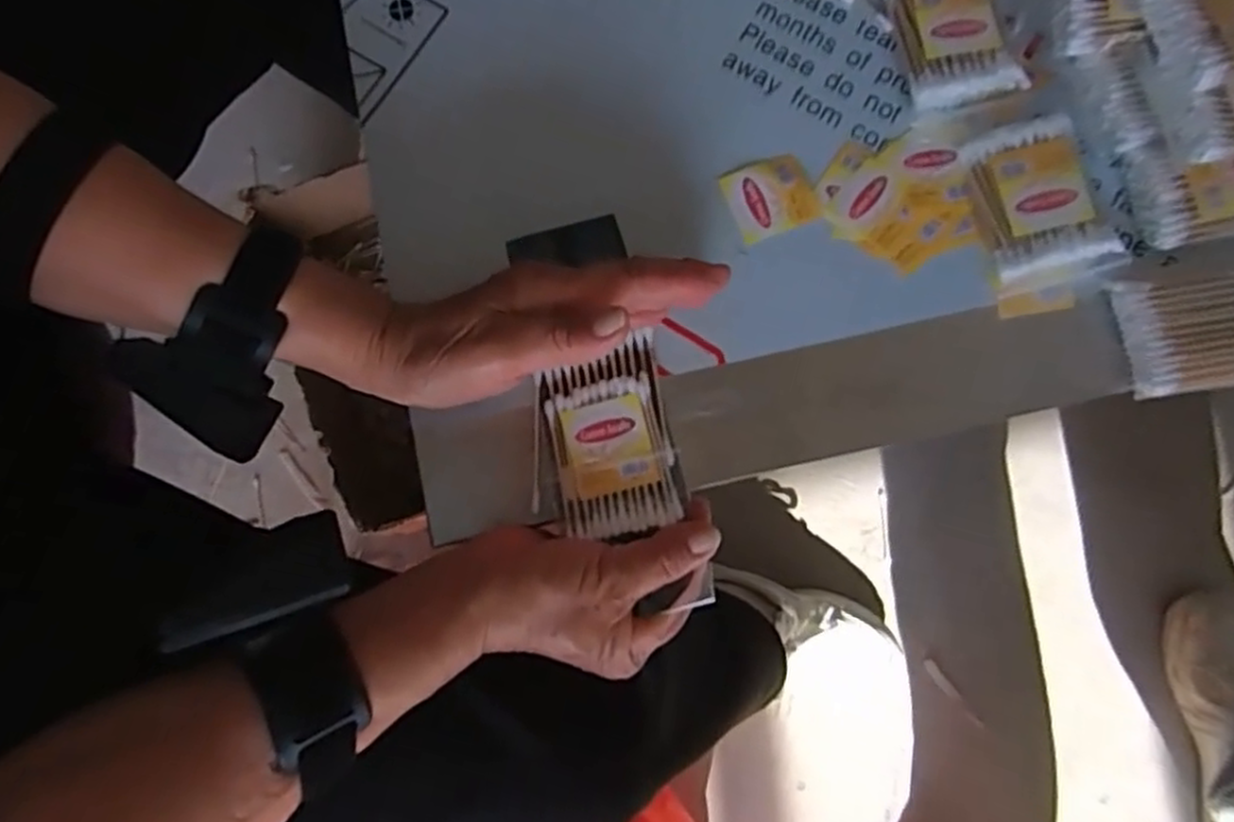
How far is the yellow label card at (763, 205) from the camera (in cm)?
39.4
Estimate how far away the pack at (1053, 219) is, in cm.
37.5
